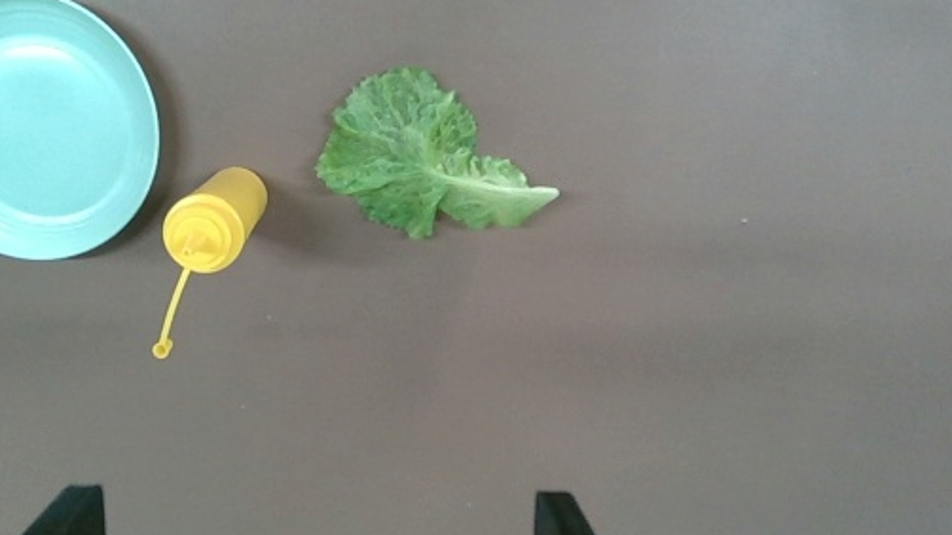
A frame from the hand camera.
A box must be placed so both the yellow squeeze bottle seen at column 207, row 226 and the green lettuce leaf seen at column 401, row 156 are to its left in the image. Which one should it sit just beside, the green lettuce leaf seen at column 401, row 156 or the yellow squeeze bottle seen at column 207, row 226?
=> the green lettuce leaf
If I tell a helper to swap the green lettuce leaf seen at column 401, row 156 with the yellow squeeze bottle seen at column 207, row 226, in which direction would they carry the yellow squeeze bottle seen at column 207, row 226 across the image, right or left?
=> right
